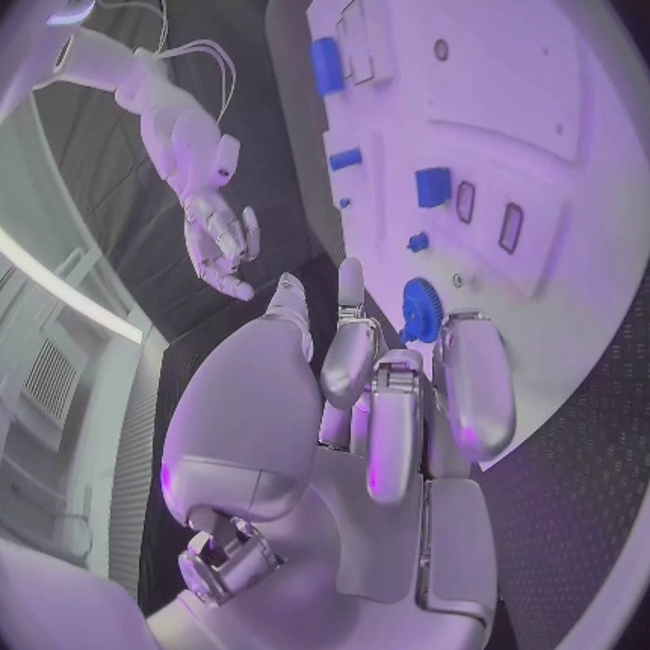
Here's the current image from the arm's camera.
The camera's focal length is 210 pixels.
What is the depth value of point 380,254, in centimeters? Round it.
It's 32 cm away.
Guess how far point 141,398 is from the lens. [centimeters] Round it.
Depth: 99 cm.
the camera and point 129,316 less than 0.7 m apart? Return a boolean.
false
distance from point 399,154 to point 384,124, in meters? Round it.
Somewhere around 0.03 m.
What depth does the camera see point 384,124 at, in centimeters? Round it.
Maybe 18 cm.
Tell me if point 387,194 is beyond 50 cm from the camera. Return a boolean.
false
